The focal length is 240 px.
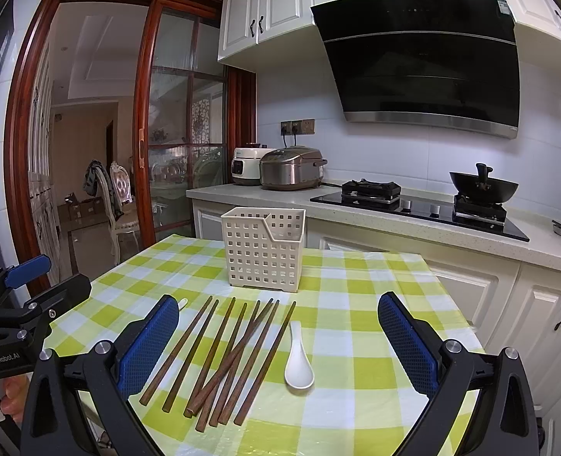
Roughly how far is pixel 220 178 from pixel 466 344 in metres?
1.708

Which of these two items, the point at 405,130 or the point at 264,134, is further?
the point at 264,134

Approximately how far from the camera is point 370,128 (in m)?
1.134

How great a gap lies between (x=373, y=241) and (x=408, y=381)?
1.660ft

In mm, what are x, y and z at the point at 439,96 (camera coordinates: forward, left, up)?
(745, -686, 567)

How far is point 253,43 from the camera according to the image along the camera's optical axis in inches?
40.35

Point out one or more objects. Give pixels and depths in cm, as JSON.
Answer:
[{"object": "cream perforated utensil basket", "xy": [263, 248], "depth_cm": 43.2}, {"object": "table", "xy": [374, 283], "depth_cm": 47.6}]

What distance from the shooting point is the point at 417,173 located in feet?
3.407

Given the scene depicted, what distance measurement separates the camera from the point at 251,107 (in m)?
1.563

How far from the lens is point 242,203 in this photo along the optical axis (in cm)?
99.9

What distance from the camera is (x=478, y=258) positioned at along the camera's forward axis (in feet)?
1.590

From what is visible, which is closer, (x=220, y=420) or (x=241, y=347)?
(x=220, y=420)

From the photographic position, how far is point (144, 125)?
1.075 metres

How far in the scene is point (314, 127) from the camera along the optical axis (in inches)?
52.84

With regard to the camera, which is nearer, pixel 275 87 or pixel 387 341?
pixel 387 341

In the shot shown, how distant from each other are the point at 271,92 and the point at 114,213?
1.886 m

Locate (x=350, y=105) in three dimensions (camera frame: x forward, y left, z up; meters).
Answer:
(1.050, -0.349, 0.612)

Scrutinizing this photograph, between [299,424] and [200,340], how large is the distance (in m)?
0.192
